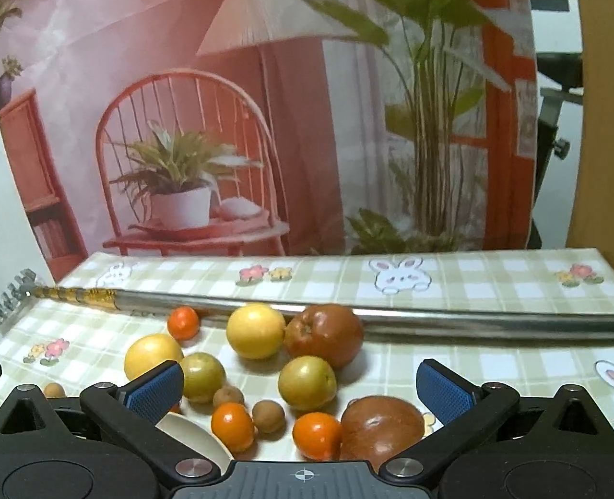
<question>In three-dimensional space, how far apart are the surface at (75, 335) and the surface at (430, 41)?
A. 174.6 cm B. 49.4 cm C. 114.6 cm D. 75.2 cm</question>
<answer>D.</answer>
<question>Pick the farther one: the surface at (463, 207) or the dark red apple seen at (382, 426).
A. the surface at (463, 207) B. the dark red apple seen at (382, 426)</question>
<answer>A.</answer>
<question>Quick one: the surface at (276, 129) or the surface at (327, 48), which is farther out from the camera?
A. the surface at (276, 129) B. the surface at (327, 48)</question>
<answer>A.</answer>
